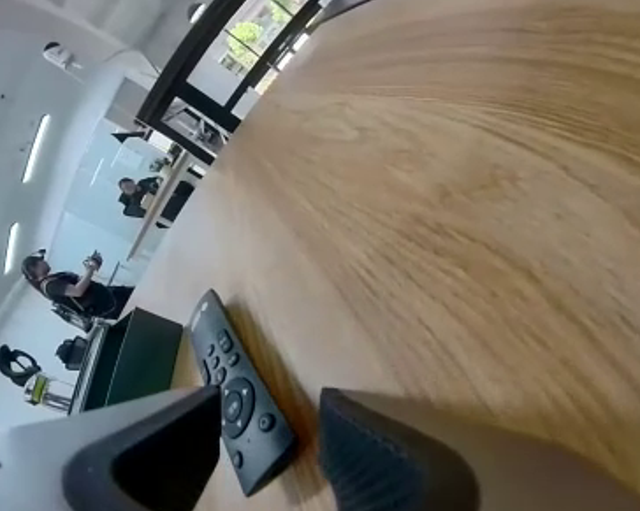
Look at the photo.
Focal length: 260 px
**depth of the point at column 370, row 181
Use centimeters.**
I'd estimate 14.4 cm.

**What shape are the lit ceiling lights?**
Long, thin strips

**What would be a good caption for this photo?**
A gripper reaches toward a remote on a wooden tabletop while people sit in the background.

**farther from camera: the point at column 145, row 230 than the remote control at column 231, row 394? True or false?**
True

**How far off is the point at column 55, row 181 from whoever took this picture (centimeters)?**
About 341.9 cm from the camera.

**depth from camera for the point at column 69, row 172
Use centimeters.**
Roughly 351.8 cm from the viewpoint.

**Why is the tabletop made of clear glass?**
It isn't clear glass; the tabletop has a light brown wood-grain surface.

